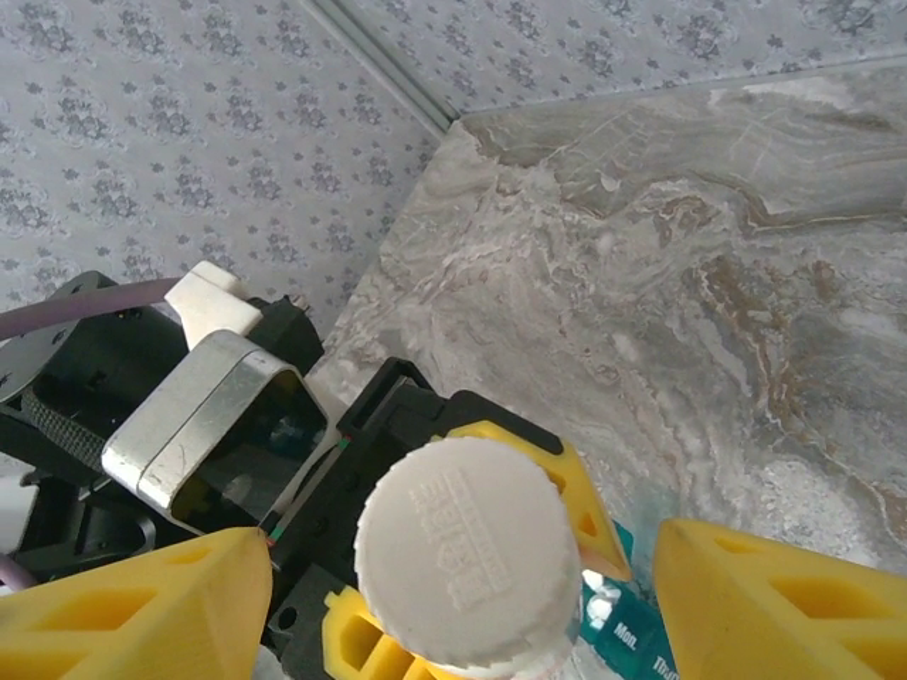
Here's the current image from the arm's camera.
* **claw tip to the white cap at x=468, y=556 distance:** 0.005 metres
